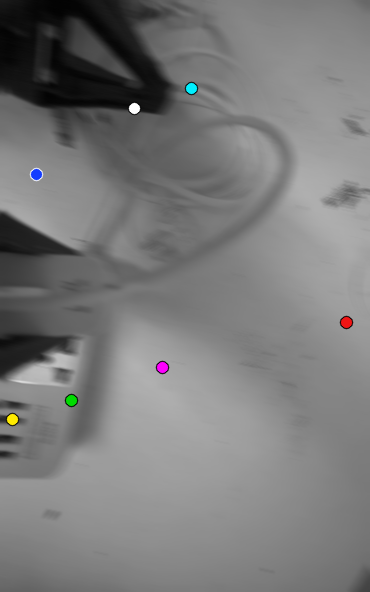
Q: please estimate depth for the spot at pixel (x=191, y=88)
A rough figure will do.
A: Close to 22 cm.
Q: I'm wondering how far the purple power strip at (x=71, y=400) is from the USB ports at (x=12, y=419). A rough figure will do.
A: I'd say 4 cm.
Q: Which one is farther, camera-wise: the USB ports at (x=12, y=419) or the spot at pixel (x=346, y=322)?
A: The spot at pixel (x=346, y=322), it's more distant.
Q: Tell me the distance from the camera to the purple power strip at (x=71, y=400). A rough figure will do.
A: Approximately 15 cm.
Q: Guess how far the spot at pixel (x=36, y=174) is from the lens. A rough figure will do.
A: I'd say 18 cm.
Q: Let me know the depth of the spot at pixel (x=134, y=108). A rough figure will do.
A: Approximately 15 cm.
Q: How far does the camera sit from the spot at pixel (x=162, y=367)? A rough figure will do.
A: 19 cm or so.
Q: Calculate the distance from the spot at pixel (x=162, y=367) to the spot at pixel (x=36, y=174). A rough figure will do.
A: 20 cm or so.
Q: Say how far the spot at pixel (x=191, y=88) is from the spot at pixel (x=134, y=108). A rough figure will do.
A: About 12 cm, straight-line.
